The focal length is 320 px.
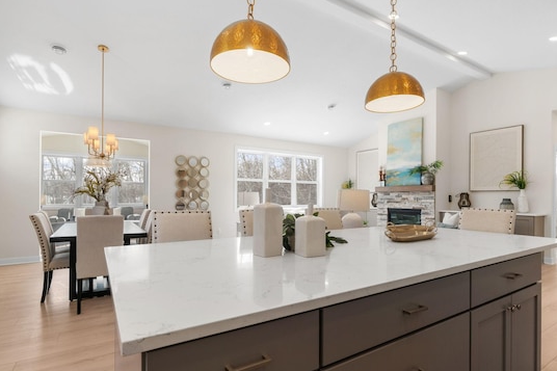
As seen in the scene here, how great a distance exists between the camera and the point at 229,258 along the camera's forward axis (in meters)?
1.34

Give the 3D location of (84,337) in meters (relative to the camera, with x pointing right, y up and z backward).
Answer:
(-1.51, -1.18, -2.48)

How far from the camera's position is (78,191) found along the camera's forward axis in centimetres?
385

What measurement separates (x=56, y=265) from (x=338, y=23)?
4205 millimetres

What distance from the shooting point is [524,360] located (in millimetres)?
1523

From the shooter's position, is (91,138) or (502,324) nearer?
(502,324)

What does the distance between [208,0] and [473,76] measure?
15.4 ft

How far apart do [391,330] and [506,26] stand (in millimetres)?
4342

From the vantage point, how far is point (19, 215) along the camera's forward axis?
515 cm

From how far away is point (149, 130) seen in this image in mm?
6171

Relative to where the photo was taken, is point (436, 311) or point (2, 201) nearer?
point (436, 311)

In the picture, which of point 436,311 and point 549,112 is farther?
point 549,112

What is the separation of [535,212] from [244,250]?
567cm

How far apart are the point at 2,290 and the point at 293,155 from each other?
595cm

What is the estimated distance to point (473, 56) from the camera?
4.85 metres

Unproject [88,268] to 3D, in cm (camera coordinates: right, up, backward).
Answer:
(-182, -80, -307)

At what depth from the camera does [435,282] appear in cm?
110

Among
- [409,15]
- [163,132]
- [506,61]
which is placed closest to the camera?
[409,15]

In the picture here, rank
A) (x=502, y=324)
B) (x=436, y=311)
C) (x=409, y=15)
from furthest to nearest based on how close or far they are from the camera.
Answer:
(x=409, y=15) > (x=502, y=324) > (x=436, y=311)

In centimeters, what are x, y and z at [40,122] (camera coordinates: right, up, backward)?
(-391, 103, -534)

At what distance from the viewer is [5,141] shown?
5.08 meters

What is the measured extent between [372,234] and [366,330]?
129 cm

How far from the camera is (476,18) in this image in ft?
11.9
